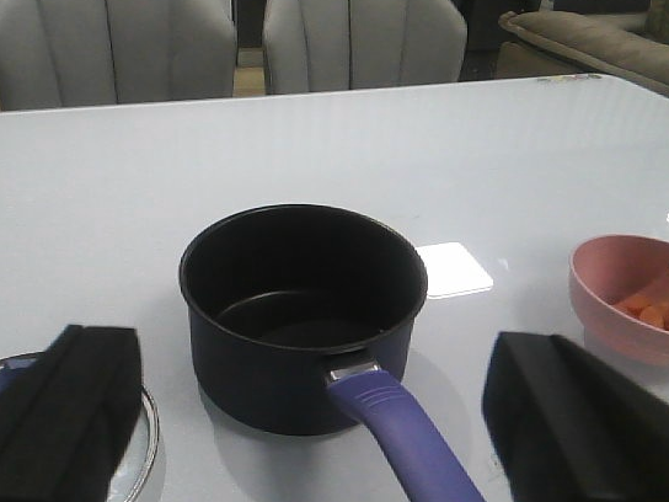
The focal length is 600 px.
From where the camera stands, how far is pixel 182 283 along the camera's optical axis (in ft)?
1.281

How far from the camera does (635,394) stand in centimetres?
8.3

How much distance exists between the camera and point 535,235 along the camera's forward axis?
63.9 cm

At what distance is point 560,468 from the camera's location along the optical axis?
80mm

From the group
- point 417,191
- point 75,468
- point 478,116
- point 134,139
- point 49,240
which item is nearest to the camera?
point 75,468

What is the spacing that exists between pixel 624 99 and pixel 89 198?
2.837ft

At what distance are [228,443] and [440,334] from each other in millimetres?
193

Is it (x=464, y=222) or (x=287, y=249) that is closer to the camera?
(x=287, y=249)

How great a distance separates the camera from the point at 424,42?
138.4 cm

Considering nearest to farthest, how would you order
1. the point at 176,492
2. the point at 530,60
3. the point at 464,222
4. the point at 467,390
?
the point at 176,492 → the point at 467,390 → the point at 464,222 → the point at 530,60

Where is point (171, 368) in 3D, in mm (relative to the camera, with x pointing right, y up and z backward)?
(-121, -87, -448)

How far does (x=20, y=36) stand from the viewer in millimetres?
1120

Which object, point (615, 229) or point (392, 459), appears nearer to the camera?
point (392, 459)

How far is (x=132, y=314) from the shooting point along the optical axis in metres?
0.492

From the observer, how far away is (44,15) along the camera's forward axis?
45.97 inches

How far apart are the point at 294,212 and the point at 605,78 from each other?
2.877 ft

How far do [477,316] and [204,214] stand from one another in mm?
295

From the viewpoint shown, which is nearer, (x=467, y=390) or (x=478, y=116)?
(x=467, y=390)

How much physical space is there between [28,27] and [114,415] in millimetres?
1265

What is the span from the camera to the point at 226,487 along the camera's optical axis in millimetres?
372

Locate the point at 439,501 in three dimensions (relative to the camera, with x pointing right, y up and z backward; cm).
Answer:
(4.4, -10.5, -26.2)

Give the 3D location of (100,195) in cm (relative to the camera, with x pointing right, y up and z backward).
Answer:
(-25.4, 6.1, -64.5)

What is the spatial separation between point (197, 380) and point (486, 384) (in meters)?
0.363
